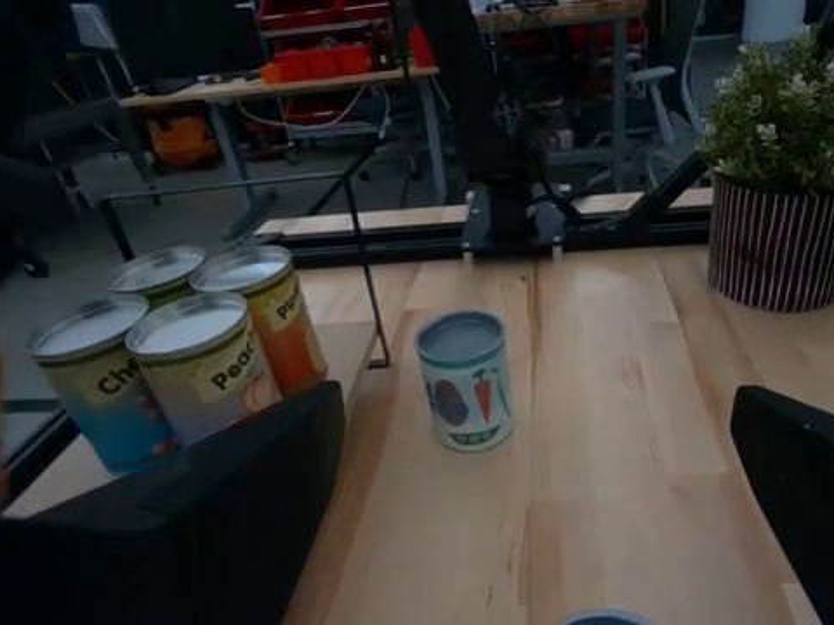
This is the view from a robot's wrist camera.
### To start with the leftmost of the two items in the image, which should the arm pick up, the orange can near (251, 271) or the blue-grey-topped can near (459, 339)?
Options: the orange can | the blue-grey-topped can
the orange can

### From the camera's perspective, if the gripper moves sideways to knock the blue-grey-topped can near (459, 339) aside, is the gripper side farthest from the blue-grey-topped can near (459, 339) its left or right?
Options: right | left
right

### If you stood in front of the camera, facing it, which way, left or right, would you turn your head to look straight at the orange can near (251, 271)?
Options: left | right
right

